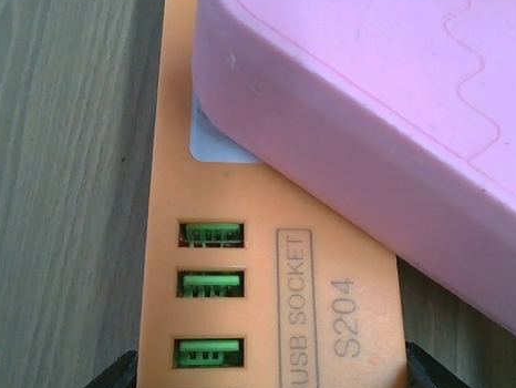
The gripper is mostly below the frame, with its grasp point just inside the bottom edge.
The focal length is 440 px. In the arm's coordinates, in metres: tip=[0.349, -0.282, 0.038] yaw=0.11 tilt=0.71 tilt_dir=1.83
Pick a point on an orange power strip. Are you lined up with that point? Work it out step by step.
Orange power strip: at (270, 373)
Going straight down, the gripper lands at: (274, 375)
Error right in the picture ≈ 0.002 m
Error up in the picture ≈ 0.002 m
Picture right, in the arm's axes = (cos(yaw), sin(yaw)) = (cos(0.11), sin(0.11)) = (0.994, 0.110)
Picture up, in the arm's axes = (-sin(yaw), cos(yaw)) = (-0.110, 0.994)
Move = error right · picture right + error up · picture up = 0.002 · (0.994, 0.110) + 0.002 · (-0.110, 0.994) = (0.002, 0.002) m
Target = tip + move = (0.349, -0.282) + (0.002, 0.002) = (0.351, -0.280) m
Length of the move = √(0.002² + 0.002²) = 0.003 m
Lined up (within 0.02 m)? 0.003 < 0.02, so yes
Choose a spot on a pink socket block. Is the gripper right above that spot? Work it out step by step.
Pink socket block: at (439, 92)
Going straight down, the gripper lands at: (274, 375)
Error right in the picture ≈ 0.032 m
Error up in the picture ≈ 0.046 m
Picture right, in the arm's axes = (cos(yaw), sin(yaw)) = (cos(0.11), sin(0.11)) = (0.994, 0.110)
Picture up, in the arm's axes = (-sin(yaw), cos(yaw)) = (-0.110, 0.994)
Move = error right · picture right + error up · picture up = 0.032 · (0.994, 0.110) + 0.046 · (-0.110, 0.994) = (0.027, 0.049) m
Target = tip + move = (0.349, -0.282) + (0.027, 0.049) = (0.376, -0.233) m
Length of the move = √(0.027² + 0.049²) = 0.056 m
Lined up (within 0.02 m)? 0.056 ≥ 0.02, so no
